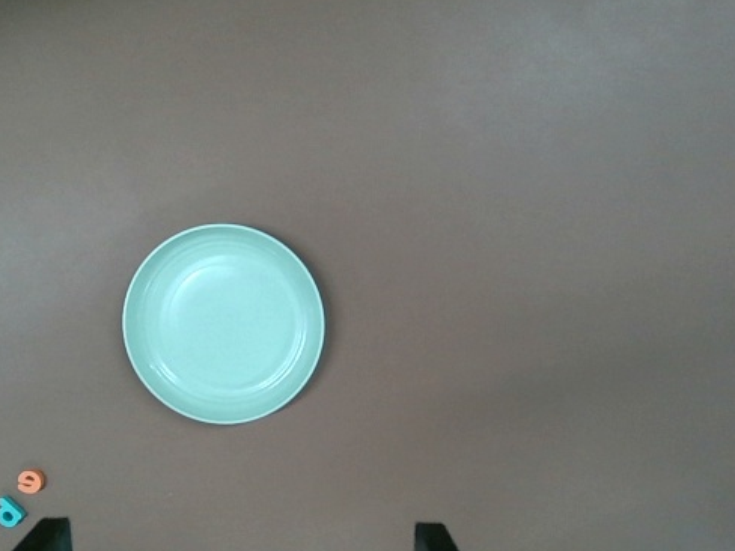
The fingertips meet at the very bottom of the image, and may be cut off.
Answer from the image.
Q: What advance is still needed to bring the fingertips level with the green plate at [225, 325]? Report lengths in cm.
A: 43.6
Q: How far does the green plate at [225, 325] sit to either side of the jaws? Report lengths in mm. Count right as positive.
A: -48
